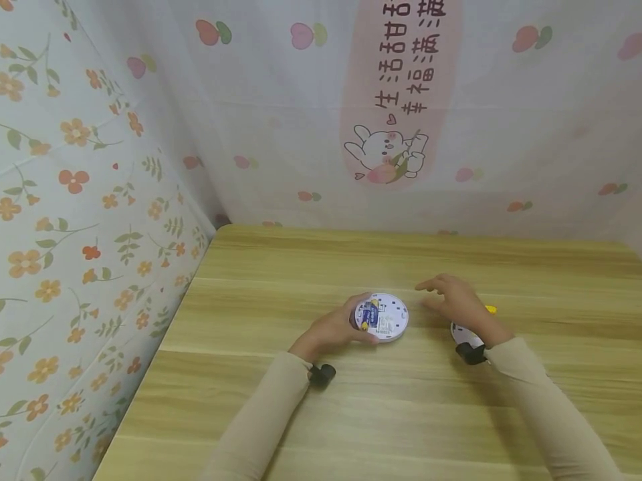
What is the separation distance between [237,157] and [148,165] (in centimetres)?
15.6

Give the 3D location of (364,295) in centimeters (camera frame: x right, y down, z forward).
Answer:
(8.4, 11.6, 59.5)

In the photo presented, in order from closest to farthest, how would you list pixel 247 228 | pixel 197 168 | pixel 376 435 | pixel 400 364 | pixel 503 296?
1. pixel 376 435
2. pixel 400 364
3. pixel 503 296
4. pixel 197 168
5. pixel 247 228

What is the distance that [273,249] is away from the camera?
738 mm

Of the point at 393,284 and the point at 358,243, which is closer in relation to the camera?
the point at 393,284

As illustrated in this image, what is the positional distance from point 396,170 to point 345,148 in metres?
0.11

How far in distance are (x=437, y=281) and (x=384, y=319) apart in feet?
0.40

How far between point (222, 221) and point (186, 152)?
0.24 meters

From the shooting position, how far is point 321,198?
2.231 ft

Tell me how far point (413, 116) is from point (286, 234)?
411mm

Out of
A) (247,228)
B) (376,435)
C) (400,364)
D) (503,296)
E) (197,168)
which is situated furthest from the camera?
(247,228)

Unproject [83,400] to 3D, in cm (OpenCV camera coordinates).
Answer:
(-34.2, 25.8, 48.1)

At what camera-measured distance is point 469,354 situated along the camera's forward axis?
1.551 feet

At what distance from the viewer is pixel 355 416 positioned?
48.4 cm

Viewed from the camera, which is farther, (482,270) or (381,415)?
(482,270)

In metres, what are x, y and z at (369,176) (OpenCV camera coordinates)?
(0.094, -0.138, 0.604)

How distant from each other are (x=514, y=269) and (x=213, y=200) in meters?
0.72

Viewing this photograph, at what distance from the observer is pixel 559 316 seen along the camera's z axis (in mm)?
570

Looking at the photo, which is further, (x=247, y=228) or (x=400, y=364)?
(x=247, y=228)

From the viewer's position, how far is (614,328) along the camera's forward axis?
542mm

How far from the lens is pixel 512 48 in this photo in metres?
0.41

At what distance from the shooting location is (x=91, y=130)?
1.401 feet

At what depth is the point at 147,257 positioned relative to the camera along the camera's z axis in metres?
0.56
